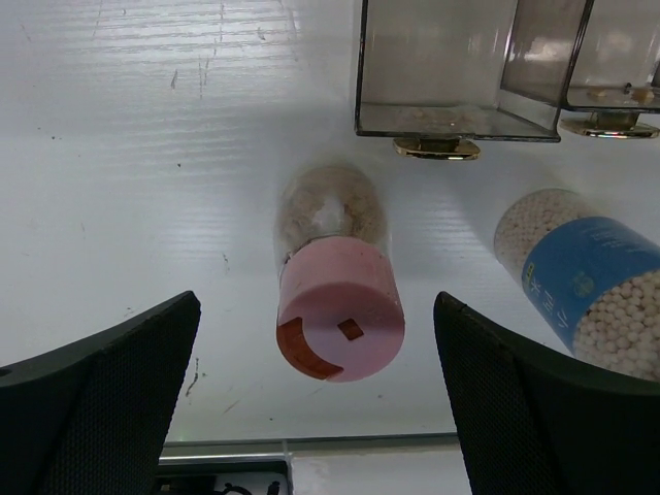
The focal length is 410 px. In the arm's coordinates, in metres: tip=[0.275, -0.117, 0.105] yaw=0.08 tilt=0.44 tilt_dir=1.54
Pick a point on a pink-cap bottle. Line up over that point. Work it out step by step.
Pink-cap bottle: pixel (338, 309)
Spot straight below the gripper: (313, 296)
Error right in the picture ≈ 0.008 m
Error up in the picture ≈ 0.000 m
Picture right, in the arm's axes = (cos(yaw), sin(yaw)) = (cos(0.08), sin(0.08)) = (0.997, 0.080)
Picture up, in the arm's axes = (-sin(yaw), cos(yaw)) = (-0.080, 0.997)
Move = error right × picture right + error up × picture up = 0.008 × (0.997, 0.080) + 0.000 × (-0.080, 0.997) = (0.008, 0.001) m
New position = tip + move = (0.275, -0.117) + (0.008, 0.001) = (0.283, -0.116) m
Distance to move = √(0.008² + 0.001²) = 0.008 m
Lined up to begin with (within 0.02 m)? 0.008 < 0.02, so yes
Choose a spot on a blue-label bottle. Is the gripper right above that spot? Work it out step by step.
Blue-label bottle: pixel (593, 289)
Spot straight below the gripper: (313, 296)
Error right in the picture ≈ 0.115 m
Error up in the picture ≈ -0.005 m
Picture right, in the arm's axes = (cos(yaw), sin(yaw)) = (cos(0.08), sin(0.08)) = (0.997, 0.080)
Picture up, in the arm's axes = (-sin(yaw), cos(yaw)) = (-0.080, 0.997)
Move = error right × picture right + error up × picture up = 0.115 × (0.997, 0.080) + (-0.005) × (-0.080, 0.997) = (0.115, 0.004) m
New position = tip + move = (0.275, -0.117) + (0.115, 0.004) = (0.390, -0.113) m
Distance to move = √(0.115² + 0.004²) = 0.115 m
Lined up (within 0.02 m)? 0.115 ≥ 0.02, so no
